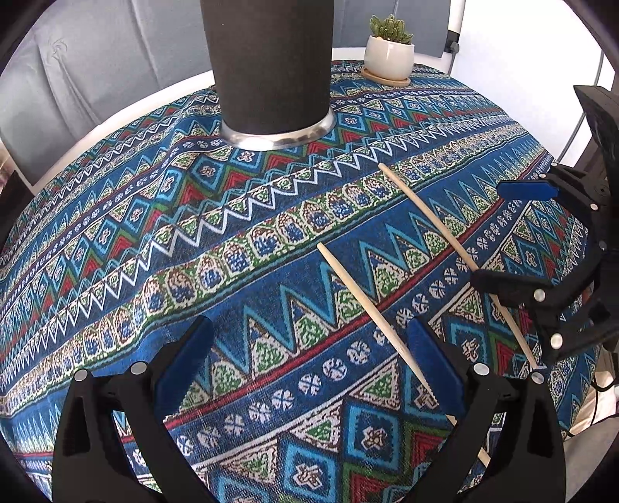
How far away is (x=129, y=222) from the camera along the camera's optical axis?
153mm

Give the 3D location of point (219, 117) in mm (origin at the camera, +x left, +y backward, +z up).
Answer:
(100, -226, 152)

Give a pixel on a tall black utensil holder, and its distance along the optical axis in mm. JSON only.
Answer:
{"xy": [270, 66], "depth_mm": 131}

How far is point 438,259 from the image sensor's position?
0.443 ft

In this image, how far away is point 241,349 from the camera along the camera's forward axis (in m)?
0.110

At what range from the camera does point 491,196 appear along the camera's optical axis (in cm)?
16.7

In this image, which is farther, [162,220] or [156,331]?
[162,220]

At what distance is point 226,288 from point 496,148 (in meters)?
0.336

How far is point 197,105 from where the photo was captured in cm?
23.2

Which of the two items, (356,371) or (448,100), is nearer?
(356,371)

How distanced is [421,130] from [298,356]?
0.793ft

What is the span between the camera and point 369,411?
94 mm

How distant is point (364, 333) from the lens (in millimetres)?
114

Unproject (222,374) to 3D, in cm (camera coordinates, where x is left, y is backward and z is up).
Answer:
(4.3, -10.3, -6.1)

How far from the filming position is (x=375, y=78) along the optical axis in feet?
0.916

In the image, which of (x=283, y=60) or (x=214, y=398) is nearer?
(x=214, y=398)

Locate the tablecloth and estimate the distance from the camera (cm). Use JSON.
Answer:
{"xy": [154, 240], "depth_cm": 14.0}

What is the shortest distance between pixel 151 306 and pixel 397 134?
0.250 m

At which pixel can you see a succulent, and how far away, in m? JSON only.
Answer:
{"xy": [389, 54], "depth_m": 0.243}

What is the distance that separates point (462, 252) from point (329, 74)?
18.2 cm
